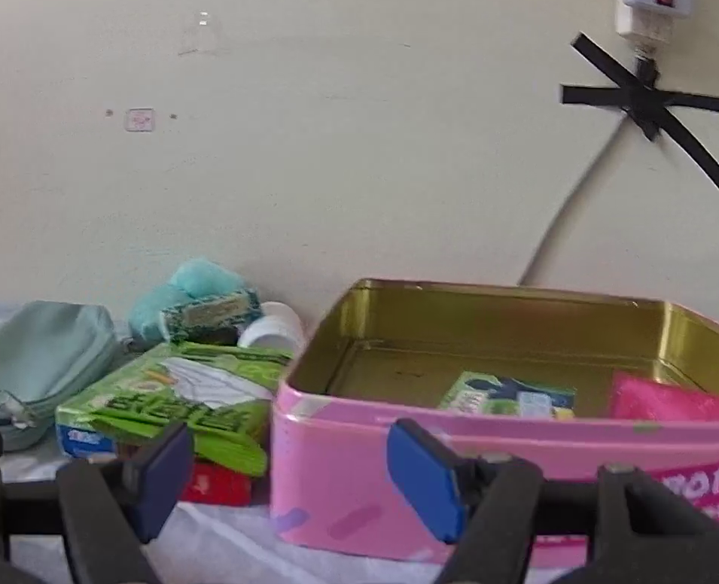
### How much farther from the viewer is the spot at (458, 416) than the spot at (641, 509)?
Approximately 125 mm

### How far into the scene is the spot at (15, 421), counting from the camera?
Approximately 263 mm

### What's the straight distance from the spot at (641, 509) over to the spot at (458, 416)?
Approximately 126 mm

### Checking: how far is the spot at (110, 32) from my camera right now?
Approximately 510 mm

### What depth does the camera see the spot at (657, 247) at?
Approximately 501 mm

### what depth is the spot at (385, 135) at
Approximately 509 mm

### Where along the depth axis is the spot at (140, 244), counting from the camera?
Approximately 557 mm

